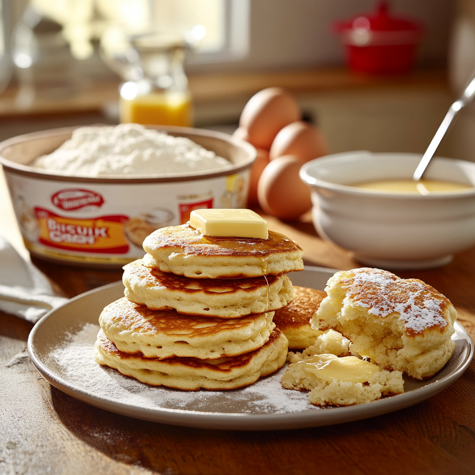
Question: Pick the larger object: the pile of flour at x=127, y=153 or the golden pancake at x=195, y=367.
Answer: the pile of flour

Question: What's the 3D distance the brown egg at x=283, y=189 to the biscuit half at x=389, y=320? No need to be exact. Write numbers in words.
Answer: twenty-nine centimetres

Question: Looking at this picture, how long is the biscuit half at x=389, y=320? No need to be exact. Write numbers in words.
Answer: eight centimetres

